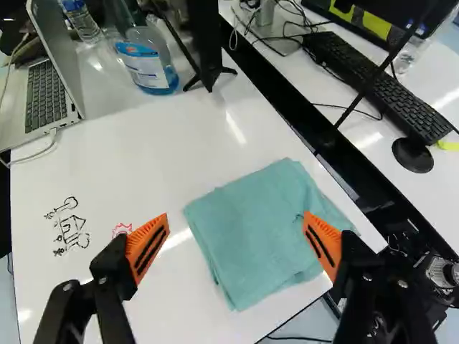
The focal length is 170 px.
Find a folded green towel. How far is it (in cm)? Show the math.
Pixel: (262, 226)
Endpoints: (206, 260), (331, 201)
Apparent span = √((331 - 206)² + (260 - 201)²) = 138 px
Real span ≈ 25.0 cm
Depth = focal length · real span / apparent span = 170 · 25.0 / 138 = 30.8 cm
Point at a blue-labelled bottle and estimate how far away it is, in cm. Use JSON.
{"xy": [147, 61], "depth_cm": 36.3}
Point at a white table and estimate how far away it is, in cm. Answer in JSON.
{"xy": [150, 168], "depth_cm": 35.7}
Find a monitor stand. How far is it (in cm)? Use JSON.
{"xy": [208, 54], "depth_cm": 33.6}
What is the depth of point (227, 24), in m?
0.576
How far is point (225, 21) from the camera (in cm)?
58.2
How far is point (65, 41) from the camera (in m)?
0.401
